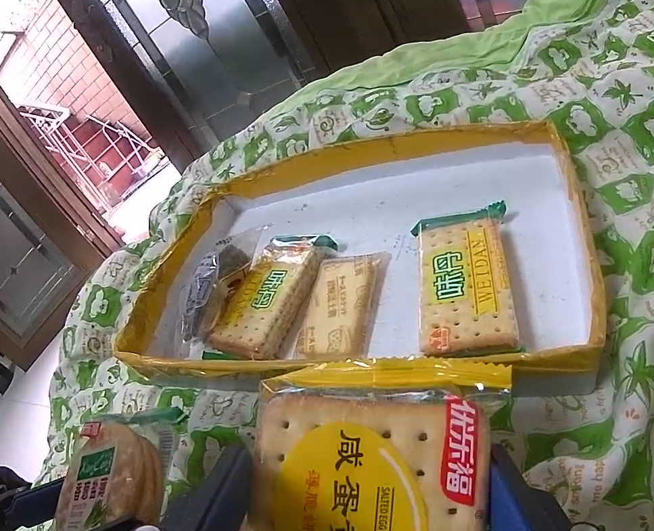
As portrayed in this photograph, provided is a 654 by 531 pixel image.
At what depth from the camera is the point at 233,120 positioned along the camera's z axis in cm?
126.4

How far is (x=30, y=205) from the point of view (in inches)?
62.93

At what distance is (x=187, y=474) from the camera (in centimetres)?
21.3

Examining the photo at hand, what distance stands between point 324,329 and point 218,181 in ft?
0.94

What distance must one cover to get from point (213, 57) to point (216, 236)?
38.99 inches

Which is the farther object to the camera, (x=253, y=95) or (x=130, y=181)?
(x=130, y=181)

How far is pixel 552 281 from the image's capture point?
0.652ft

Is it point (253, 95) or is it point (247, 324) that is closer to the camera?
point (247, 324)

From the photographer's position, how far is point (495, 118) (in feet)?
0.94

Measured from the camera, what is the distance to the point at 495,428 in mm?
160

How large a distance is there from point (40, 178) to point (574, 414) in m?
2.14

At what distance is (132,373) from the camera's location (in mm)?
305

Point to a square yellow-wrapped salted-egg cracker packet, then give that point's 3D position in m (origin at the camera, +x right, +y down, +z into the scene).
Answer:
(368, 523), at (0.010, 0.065, 0.090)

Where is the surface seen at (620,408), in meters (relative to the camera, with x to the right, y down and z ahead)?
(0.106, 0.048, 0.116)

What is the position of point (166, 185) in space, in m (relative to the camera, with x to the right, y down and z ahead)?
(-1.140, -0.603, 2.776)

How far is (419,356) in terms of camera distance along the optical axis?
200 millimetres

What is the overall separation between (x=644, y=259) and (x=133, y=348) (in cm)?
32.4

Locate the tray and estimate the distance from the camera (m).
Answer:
[400, 306], 0.233 m

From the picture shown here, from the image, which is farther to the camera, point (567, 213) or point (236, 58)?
point (236, 58)
